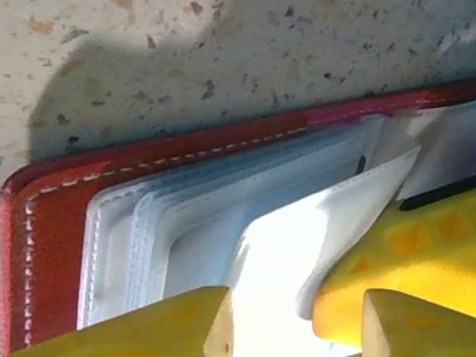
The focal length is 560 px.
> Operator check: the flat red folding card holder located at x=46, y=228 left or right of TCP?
left
